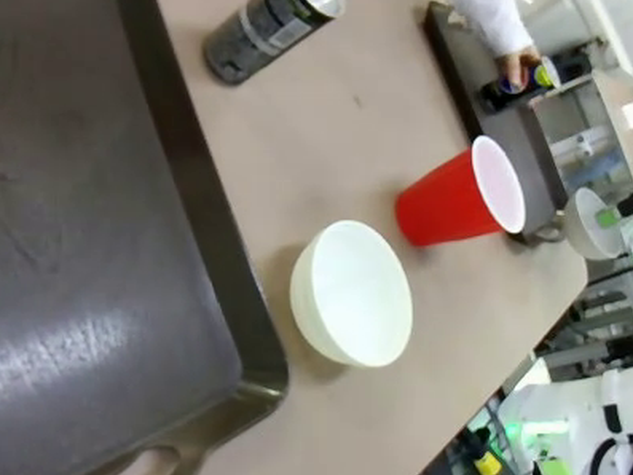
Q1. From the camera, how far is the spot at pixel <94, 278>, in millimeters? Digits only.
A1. 324

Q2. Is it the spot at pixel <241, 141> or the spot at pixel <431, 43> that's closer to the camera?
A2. spot at pixel <241, 141>

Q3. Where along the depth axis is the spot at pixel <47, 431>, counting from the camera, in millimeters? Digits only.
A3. 273

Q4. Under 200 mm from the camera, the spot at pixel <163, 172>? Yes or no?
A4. no

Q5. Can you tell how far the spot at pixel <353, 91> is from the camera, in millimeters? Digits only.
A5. 602

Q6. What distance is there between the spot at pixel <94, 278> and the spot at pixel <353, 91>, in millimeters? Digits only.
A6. 371

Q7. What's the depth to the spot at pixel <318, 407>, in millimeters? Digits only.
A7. 425

